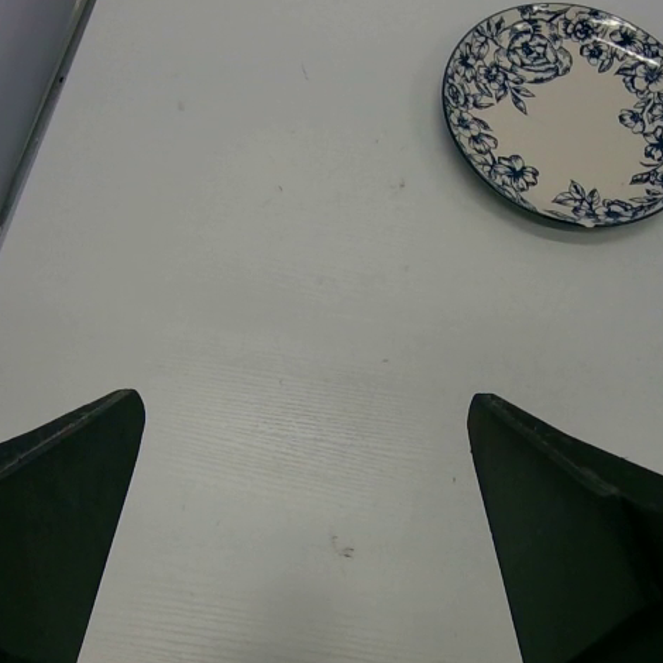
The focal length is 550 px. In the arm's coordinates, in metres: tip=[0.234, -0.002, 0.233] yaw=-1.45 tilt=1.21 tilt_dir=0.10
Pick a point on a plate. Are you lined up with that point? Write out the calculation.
Plate: at (574, 112)
Spot straight below the gripper: (300, 475)
Offset right in the picture ≈ 0.222 m
Offset up in the picture ≈ 0.292 m
Picture right, in the arm's axes = (cos(yaw), sin(yaw)) = (cos(-1.45), sin(-1.45)) = (0.121, -0.993)
Picture up, in the arm's axes = (-sin(yaw), cos(yaw)) = (0.993, 0.121)
Move = offset right · picture right + offset up · picture up = 0.222 · (0.121, -0.993) + 0.292 · (0.993, 0.121) = (0.317, -0.185) m
New position = tip + move = (0.234, -0.002) + (0.317, -0.185) = (0.551, -0.187) m
Length of the move = √(0.317² + (-0.185)²) = 0.367 m
Lined up (within 0.02 m)? 0.367 ≥ 0.02, so no
